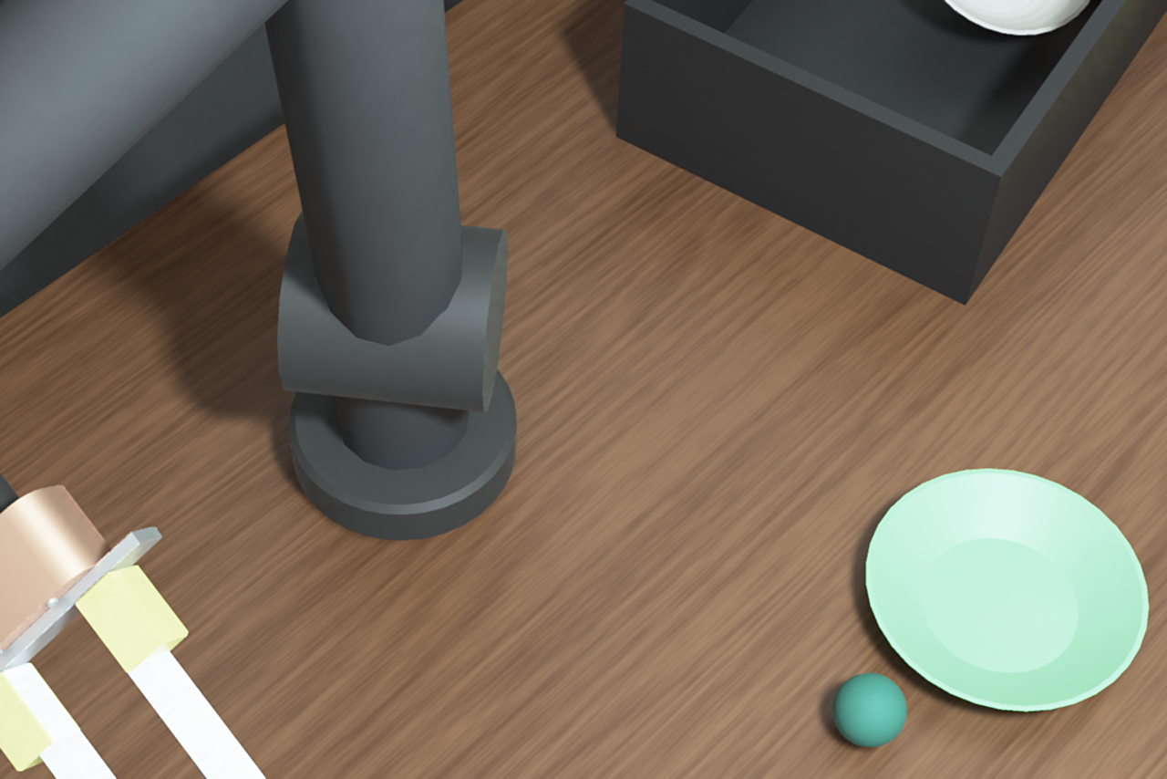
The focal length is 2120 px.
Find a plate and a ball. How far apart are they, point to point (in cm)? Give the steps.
Plate: at (1006, 589), depth: about 120.9 cm
Ball: at (869, 710), depth: about 112.3 cm
Offset in the image plane: about 10.6 cm
Depth offset = 120.9 - 112.3 = 8.6 cm
Distance = sqrt(offset in the image plane^2 + depth offset^2) = sqrt(10.6^2 + 8.6^2) = 13.6 cm
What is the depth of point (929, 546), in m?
1.221
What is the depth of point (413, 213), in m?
1.002
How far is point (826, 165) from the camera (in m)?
1.320
